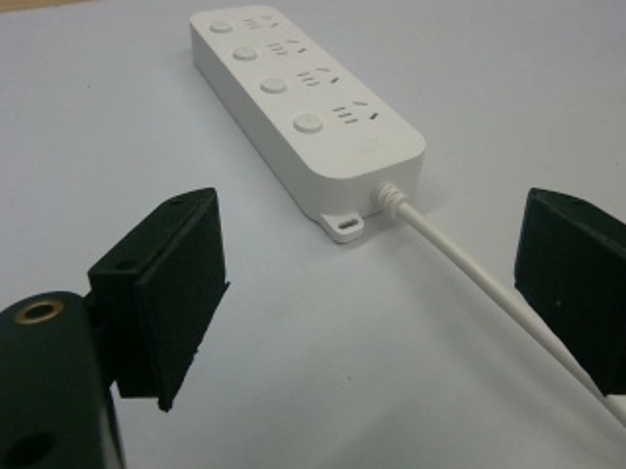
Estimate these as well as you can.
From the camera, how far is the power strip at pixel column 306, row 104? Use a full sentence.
The power strip at pixel column 306, row 104 has a depth from the camera of 23.3 cm.

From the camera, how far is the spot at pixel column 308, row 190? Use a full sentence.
The spot at pixel column 308, row 190 has a depth from the camera of 20.7 cm.

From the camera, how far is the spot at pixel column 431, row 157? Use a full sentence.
The spot at pixel column 431, row 157 has a depth from the camera of 26.1 cm.

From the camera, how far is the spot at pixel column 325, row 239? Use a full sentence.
The spot at pixel column 325, row 239 has a depth from the camera of 21.2 cm.

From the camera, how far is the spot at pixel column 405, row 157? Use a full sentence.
The spot at pixel column 405, row 157 has a depth from the camera of 20.5 cm.

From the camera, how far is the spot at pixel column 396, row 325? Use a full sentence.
The spot at pixel column 396, row 325 has a depth from the camera of 18.0 cm.

